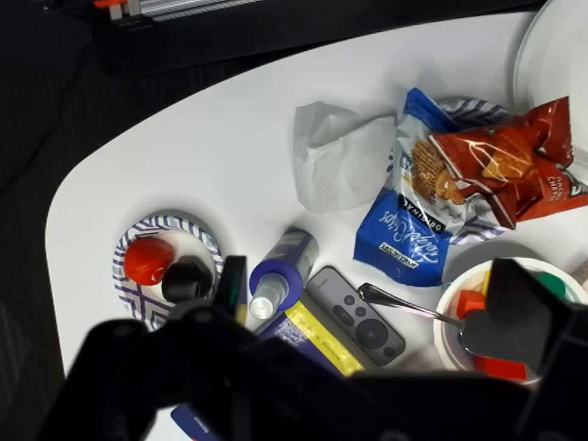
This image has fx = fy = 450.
> Give the depth of the spot at pixel (102, 235) relative to the camera. (in inches) Round it. Leave out the unit.
23
> Measure how far the purple spray bottle at (284, 270) and the grey remote at (357, 315) are from each other. (in inches) Round it. Leave out the unit.
7
> Please tell me the depth of the purple spray bottle at (284, 270) as seen from the camera. (in inches) Round it. Leave out the unit.
16
